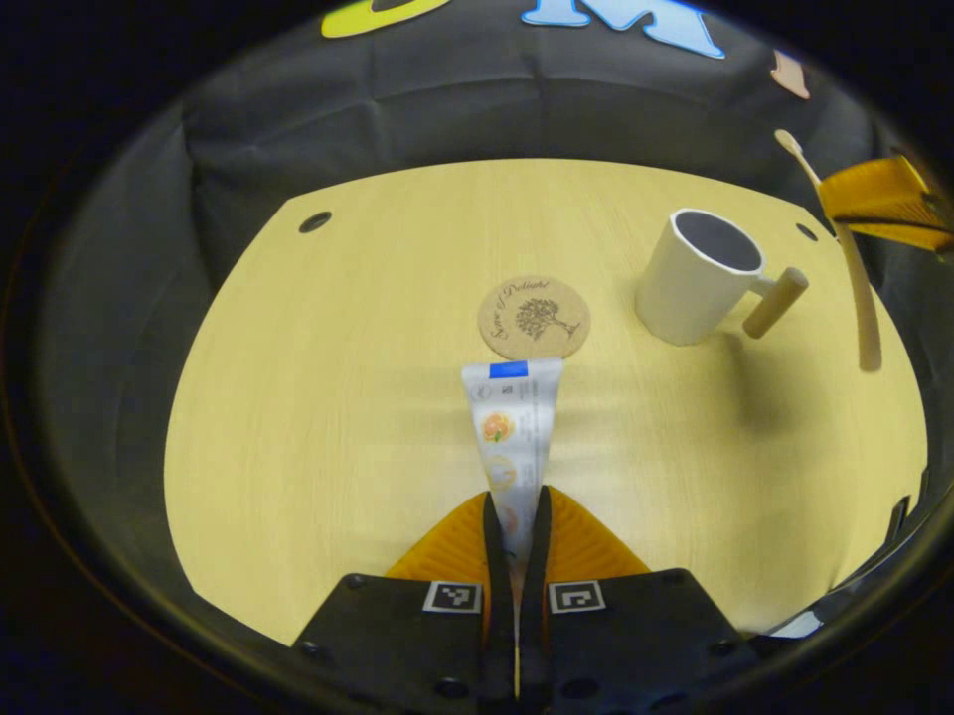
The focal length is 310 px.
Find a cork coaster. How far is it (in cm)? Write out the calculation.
Pixel: (532, 316)
Endpoints: (478, 320), (588, 313)
Size in pixels = sqrt((588 - 478)^2 + (320 - 313)^2) = 110 px
Actual size: about 12.2 cm
Distance from the camera = focal length * actual size / size in pixels = 310 * 12.2 / 110 = 34.4 cm
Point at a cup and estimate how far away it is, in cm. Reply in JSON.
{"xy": [704, 269], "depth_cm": 22.2}
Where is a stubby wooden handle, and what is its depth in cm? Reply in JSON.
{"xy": [775, 301], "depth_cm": 23.2}
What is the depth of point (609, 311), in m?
0.347
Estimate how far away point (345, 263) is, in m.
0.393
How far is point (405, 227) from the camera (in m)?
0.433
